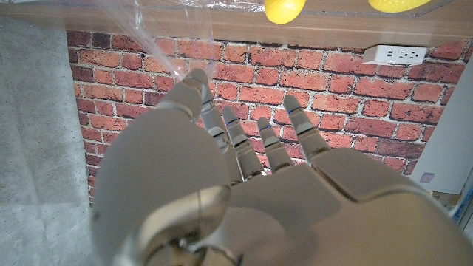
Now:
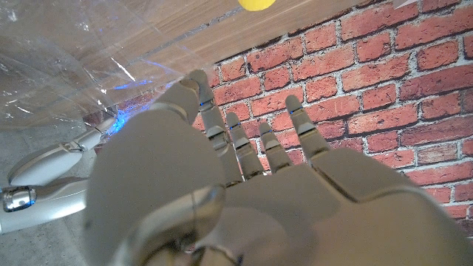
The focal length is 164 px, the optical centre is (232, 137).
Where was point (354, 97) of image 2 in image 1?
[316, 116]
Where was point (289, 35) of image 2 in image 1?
[288, 46]
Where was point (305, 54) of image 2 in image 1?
[295, 67]
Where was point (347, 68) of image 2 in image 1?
[319, 91]
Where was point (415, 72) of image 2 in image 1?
[360, 114]
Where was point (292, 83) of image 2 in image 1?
[278, 85]
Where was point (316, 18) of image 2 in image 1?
[312, 43]
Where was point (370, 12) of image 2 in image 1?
[348, 57]
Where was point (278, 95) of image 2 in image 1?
[264, 91]
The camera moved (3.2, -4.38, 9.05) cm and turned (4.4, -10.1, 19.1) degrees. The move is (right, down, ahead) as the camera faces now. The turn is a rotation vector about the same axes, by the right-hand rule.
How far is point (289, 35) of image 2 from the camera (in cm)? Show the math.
Match in image 1: (288, 46)
Lens distortion: small, but non-square pixels can throw off triangulation
Depth by eye ≈ 52.2 cm
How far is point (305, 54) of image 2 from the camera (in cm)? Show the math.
Match in image 1: (295, 67)
Lens distortion: small, but non-square pixels can throw off triangulation
Depth by eye ≈ 52.4 cm
